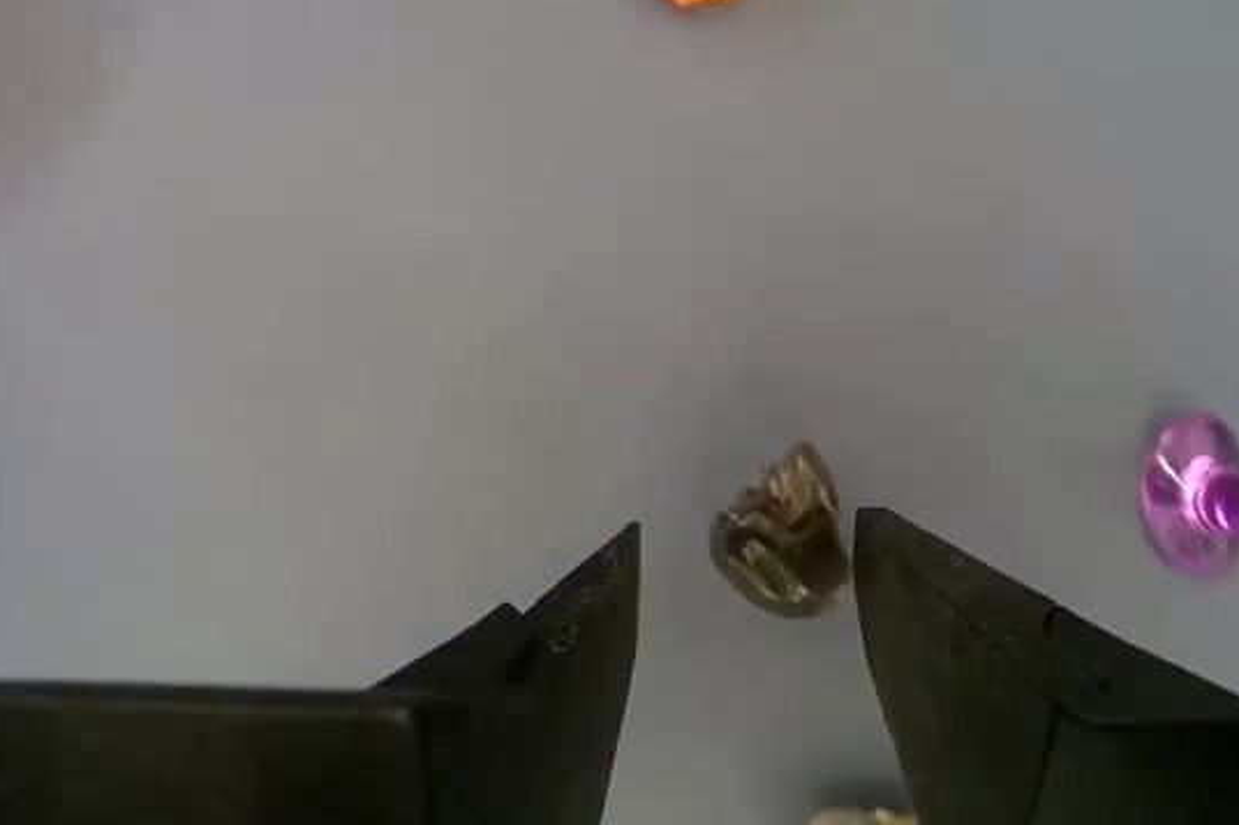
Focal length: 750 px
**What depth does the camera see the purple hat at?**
about 10.8 centimeters

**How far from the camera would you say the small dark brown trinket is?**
about 11.2 centimeters

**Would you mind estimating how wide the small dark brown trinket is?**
about 2.1 centimeters

